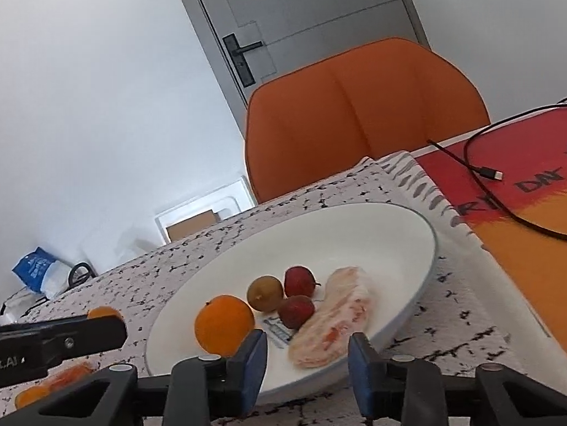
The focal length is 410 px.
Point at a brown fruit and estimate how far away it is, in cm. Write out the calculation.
Location: (264, 294)
Edge pixels: (247, 293), (284, 293)
Apparent span = 284 - 247 = 37 px
Actual span ≈ 2.7 cm
Depth = focal length × actual span / apparent span = 410 × 2.7 / 37 = 29.9 cm
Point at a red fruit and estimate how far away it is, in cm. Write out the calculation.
Location: (298, 309)
Edge pixels: (283, 323), (308, 297)
Apparent span = √((308 - 283)² + (323 - 297)²) = 36 px
Actual span ≈ 2.3 cm
Depth = focal length × actual span / apparent span = 410 × 2.3 / 36 = 26.2 cm
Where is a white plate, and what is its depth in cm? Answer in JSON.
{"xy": [387, 239], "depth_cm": 28.7}
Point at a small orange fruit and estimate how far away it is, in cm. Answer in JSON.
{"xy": [225, 321], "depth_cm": 26.3}
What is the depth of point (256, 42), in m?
1.545
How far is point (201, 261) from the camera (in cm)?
45.6
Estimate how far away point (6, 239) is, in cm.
183.0
